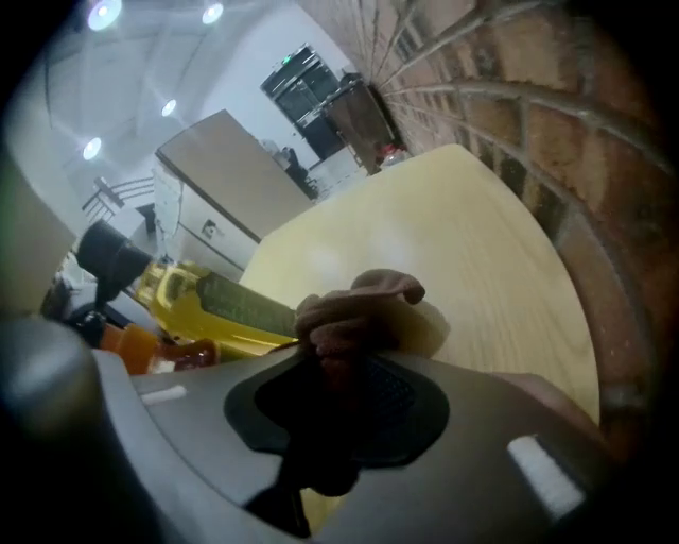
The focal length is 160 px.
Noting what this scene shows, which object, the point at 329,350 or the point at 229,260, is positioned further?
the point at 229,260

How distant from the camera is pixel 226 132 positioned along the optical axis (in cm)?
118.9

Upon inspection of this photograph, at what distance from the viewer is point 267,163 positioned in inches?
63.11

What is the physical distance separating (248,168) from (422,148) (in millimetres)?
1665

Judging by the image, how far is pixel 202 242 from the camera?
174.5 centimetres

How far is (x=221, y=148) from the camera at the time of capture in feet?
3.839

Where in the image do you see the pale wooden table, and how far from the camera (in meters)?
[446, 235], 0.142 meters

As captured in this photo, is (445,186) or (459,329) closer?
(459,329)

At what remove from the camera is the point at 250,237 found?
1.464m

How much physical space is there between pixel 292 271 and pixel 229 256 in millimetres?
2115

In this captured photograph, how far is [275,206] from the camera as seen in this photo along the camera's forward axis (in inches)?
65.64

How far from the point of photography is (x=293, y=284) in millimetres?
255

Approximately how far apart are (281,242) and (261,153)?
1.845 metres

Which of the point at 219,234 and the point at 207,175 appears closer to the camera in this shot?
the point at 207,175

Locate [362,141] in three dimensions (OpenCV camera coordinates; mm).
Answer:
(222, -1205, 1333)

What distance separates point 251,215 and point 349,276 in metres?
1.630

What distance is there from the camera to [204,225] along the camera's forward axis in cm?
140.2

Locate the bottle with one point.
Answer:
[203, 319]

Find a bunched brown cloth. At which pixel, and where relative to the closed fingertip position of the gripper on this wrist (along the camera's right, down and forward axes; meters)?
(355, 308), offset (0.017, -0.026, -0.009)

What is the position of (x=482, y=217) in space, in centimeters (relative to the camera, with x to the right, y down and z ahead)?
(14.3, -4.8, 12.6)
